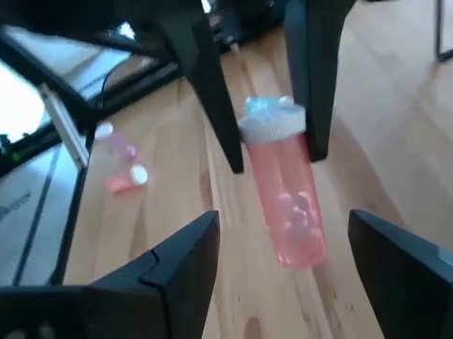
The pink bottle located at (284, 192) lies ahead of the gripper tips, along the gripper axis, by 11 mm.
